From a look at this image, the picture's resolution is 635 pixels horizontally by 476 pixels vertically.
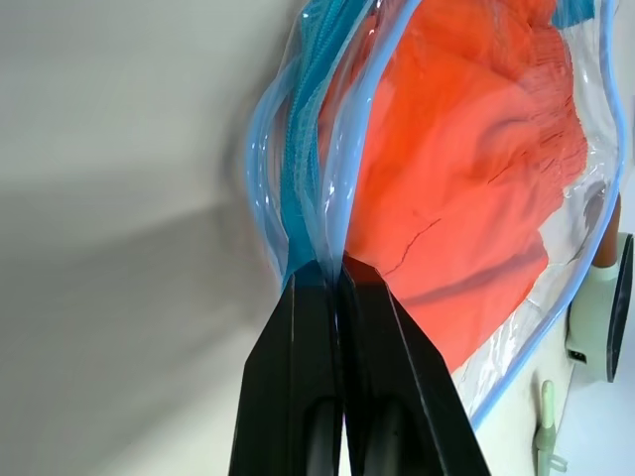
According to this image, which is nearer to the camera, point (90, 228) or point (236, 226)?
point (90, 228)

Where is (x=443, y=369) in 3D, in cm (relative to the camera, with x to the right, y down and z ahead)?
(2.2, 2.2, 6.4)

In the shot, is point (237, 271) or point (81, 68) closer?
point (81, 68)

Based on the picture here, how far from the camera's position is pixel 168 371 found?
104mm

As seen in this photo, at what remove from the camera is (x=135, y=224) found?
9.2 centimetres

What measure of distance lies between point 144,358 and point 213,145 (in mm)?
57

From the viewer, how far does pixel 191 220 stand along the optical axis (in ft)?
0.335

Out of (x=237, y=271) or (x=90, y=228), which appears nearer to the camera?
(x=90, y=228)

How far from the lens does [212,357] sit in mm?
113

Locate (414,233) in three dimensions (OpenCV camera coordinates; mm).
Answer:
(34, -2, 129)

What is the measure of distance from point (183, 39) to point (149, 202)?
0.041 m

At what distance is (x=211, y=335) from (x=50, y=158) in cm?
6.1

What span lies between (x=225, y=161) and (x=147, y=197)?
0.077 feet

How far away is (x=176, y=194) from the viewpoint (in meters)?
0.098

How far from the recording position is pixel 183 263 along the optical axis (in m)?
0.102

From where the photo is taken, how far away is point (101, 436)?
0.093 meters

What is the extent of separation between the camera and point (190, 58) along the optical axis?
9.6 centimetres

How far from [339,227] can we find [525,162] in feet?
0.448

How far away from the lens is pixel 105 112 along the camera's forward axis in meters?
0.084

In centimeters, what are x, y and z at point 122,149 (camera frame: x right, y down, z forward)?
(-4.2, -2.0, 8.7)

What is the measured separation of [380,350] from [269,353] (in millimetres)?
18
